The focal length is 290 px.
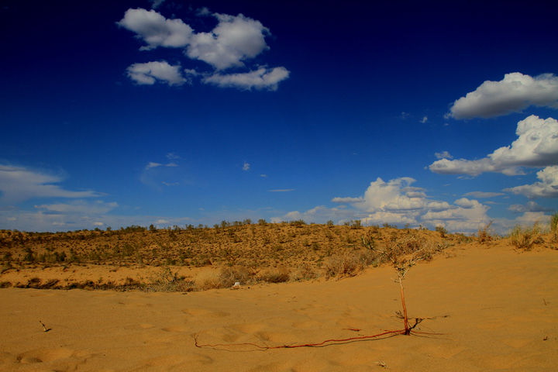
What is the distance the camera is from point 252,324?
438 centimetres

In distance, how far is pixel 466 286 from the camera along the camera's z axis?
670cm

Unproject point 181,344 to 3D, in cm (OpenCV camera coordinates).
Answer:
(-113, 184, 338)

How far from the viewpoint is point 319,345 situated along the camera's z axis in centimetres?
343

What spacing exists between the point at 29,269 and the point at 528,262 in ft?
75.7

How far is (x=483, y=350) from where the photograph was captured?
3.06 meters

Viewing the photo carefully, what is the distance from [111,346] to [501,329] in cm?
484

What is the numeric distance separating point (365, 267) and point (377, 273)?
35.0 inches

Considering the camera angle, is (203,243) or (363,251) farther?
(203,243)

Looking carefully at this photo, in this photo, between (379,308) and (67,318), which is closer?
(67,318)

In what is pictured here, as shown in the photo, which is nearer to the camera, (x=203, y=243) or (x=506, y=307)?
(x=506, y=307)

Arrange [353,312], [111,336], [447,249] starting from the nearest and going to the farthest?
[111,336]
[353,312]
[447,249]

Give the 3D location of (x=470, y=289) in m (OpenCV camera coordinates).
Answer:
(4.23, 2.28, 6.40)

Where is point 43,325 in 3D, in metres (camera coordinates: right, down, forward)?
(-2.97, 1.75, 3.67)

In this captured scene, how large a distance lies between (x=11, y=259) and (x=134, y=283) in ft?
46.7

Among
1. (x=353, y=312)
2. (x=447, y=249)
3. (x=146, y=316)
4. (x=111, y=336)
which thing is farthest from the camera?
(x=447, y=249)

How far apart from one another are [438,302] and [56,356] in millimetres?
6148

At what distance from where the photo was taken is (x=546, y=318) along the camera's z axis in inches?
160

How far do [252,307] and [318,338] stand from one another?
257cm

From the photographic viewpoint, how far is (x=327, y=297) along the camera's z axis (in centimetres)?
740

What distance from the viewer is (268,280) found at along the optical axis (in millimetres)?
12328

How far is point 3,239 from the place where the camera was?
30.6 m

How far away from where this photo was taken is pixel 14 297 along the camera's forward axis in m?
5.17
